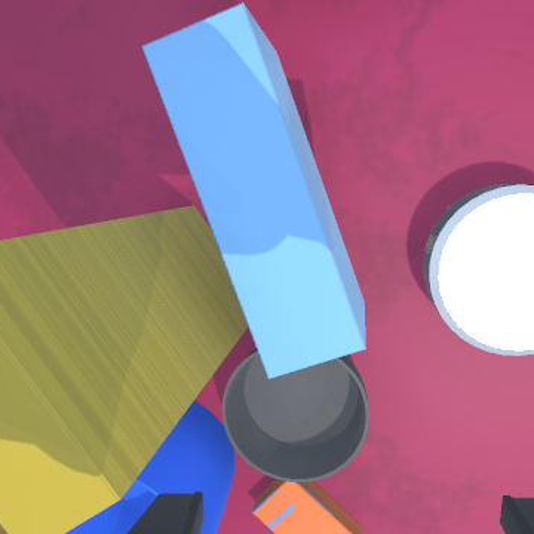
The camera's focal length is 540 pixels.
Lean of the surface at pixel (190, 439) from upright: 2°
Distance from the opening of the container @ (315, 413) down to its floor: 3 cm
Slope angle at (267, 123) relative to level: 0°
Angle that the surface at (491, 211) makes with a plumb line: 89°
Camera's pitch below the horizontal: 76°
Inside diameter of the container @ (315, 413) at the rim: 8 cm
